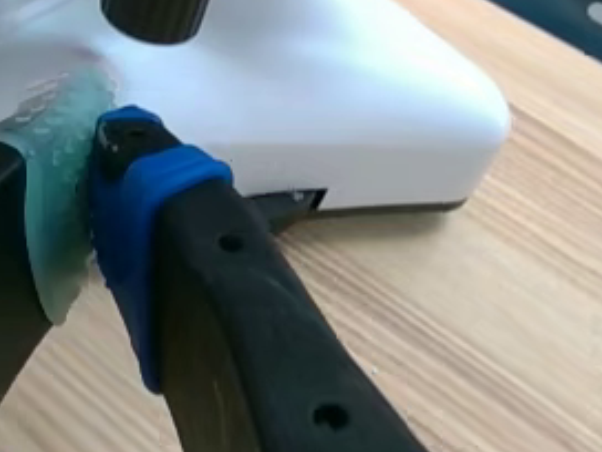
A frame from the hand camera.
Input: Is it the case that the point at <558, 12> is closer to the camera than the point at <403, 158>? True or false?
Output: False.
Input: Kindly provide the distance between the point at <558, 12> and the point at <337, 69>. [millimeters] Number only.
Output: 941
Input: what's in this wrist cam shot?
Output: A black gripper finger with a blue band is up close beside a smooth white object with rounded corners on a light wood-grain surface.
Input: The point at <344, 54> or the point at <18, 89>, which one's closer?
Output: point at <18, 89>
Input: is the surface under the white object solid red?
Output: No, it's light wood-grain.
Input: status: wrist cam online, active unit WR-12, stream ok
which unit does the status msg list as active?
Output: The active unit is WR-12.
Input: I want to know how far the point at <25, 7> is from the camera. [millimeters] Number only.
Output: 176
